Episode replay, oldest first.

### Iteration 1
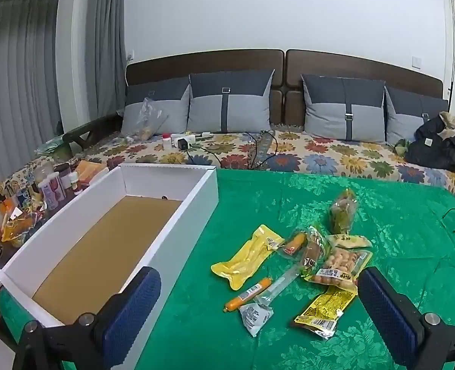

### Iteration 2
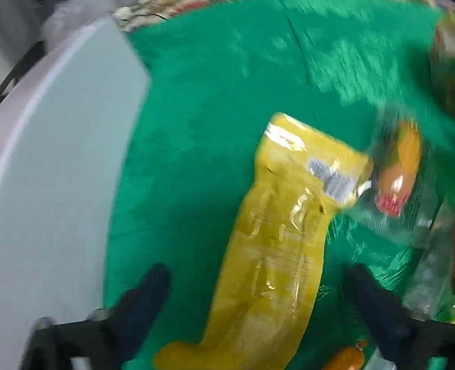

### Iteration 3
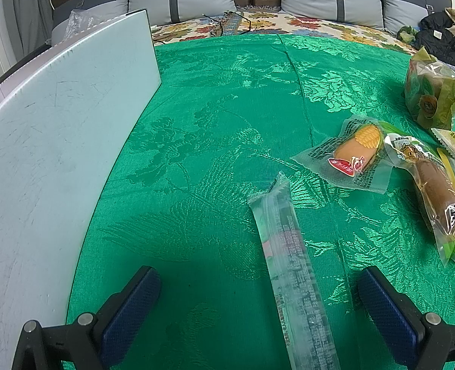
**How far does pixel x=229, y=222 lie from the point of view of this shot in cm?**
about 13.0 centimeters

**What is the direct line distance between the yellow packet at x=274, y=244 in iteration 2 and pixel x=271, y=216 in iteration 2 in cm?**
about 1.4 centimeters

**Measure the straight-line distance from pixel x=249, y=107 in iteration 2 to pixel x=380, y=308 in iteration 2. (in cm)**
about 15.8 centimeters

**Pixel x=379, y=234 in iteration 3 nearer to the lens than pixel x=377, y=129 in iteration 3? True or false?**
true

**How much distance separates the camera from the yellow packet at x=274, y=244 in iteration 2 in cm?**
about 10.7 centimeters

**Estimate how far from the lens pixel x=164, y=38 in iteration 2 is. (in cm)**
about 28.5 centimeters

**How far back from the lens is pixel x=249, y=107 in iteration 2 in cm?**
about 17.5 centimeters

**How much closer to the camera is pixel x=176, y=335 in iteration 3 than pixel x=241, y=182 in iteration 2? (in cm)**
5.5 centimeters

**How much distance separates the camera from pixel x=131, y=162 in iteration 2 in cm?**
about 18.4 centimeters

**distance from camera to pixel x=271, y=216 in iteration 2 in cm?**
about 11.2 centimeters

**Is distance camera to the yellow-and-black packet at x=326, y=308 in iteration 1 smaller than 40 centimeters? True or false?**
true

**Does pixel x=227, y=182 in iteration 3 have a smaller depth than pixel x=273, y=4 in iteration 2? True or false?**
true

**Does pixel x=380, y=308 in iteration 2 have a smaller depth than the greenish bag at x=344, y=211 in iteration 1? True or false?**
true

